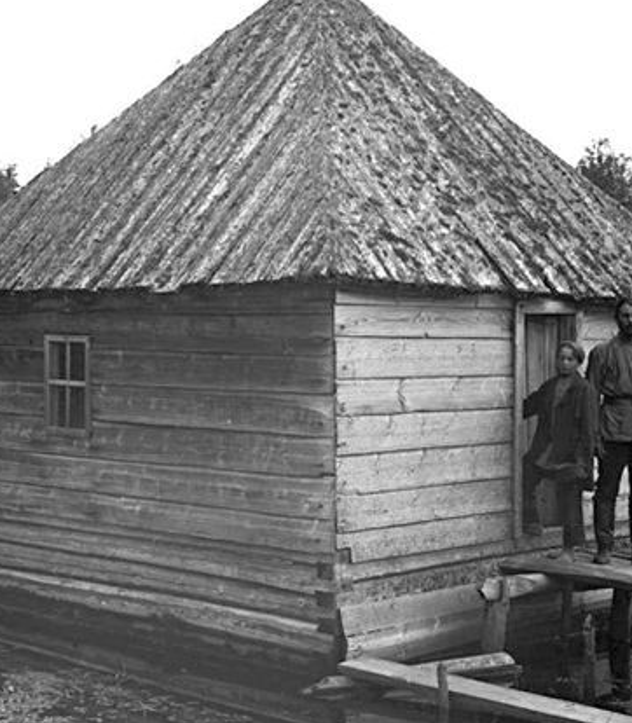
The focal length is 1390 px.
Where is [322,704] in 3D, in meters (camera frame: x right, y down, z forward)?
(0.05, 2.67, 10.75)

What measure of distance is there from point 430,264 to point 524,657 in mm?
3693

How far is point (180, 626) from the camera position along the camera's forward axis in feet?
41.0

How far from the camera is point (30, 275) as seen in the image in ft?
44.9

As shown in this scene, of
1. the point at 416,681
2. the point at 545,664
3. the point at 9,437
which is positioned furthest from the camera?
the point at 9,437

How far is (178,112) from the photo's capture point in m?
14.8

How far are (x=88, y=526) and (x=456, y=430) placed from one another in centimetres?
385

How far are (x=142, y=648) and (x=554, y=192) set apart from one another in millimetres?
6125

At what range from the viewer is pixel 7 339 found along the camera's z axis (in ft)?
47.7

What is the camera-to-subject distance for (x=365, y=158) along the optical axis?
12364mm

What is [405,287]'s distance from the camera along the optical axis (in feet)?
37.4

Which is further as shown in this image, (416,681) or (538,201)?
(538,201)

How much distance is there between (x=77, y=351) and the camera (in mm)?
13770

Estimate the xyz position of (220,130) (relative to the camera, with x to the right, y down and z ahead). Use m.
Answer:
(-0.94, -2.27, 13.80)

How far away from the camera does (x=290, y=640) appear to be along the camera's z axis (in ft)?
37.6

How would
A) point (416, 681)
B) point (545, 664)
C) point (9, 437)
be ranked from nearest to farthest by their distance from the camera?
1. point (416, 681)
2. point (545, 664)
3. point (9, 437)

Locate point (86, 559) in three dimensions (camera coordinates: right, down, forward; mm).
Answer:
(-2240, 1933, 13557)

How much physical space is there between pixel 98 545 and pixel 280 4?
6092mm

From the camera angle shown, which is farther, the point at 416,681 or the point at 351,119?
the point at 351,119

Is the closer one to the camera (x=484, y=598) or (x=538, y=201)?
(x=484, y=598)

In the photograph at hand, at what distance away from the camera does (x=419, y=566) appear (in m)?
11.8

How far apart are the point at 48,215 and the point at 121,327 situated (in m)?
2.21

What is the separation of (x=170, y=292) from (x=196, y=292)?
26cm
